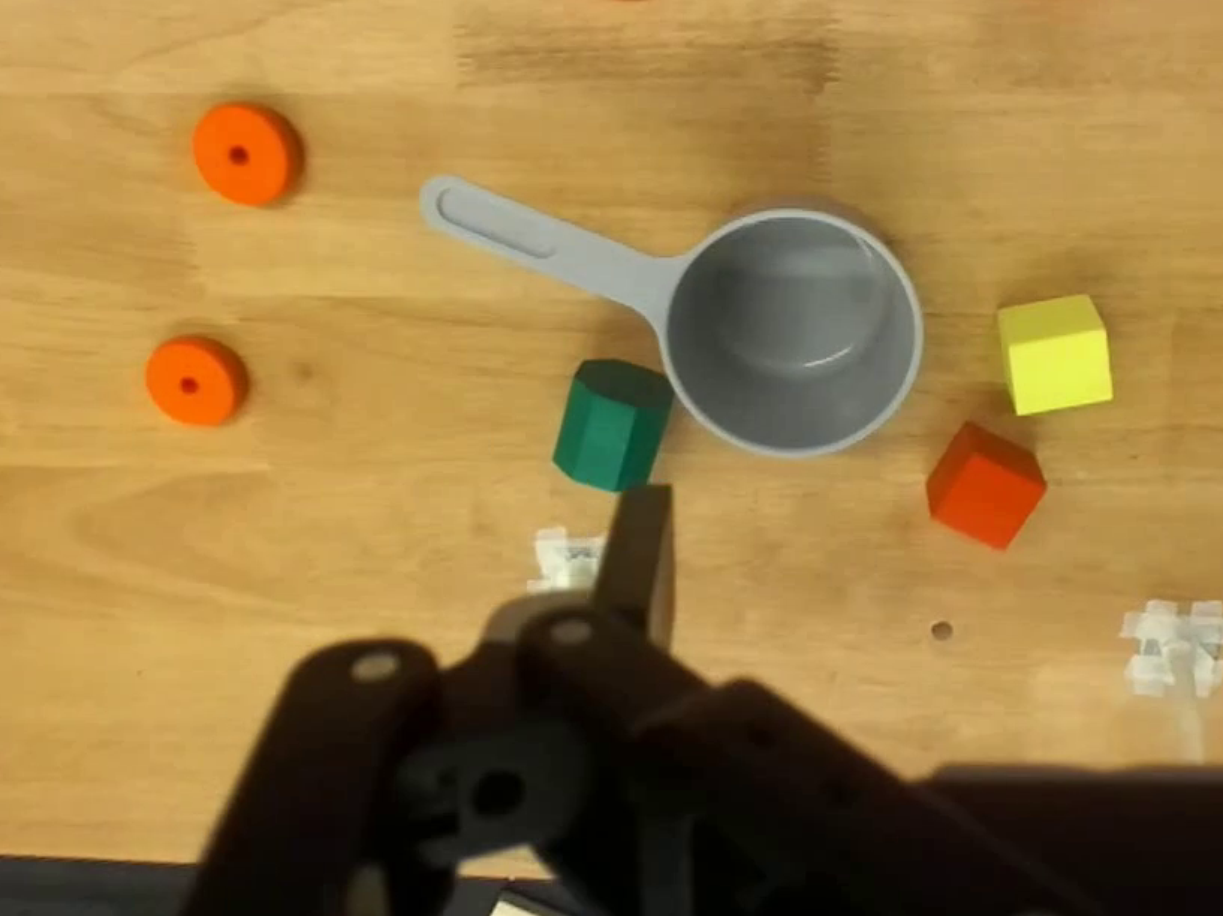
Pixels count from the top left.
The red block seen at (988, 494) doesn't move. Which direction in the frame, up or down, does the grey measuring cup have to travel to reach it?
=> Down.
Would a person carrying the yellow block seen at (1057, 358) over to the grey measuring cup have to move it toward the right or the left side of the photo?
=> Left.
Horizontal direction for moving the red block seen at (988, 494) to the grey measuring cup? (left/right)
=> Left.
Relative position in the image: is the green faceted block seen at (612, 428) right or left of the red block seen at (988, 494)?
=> Left.
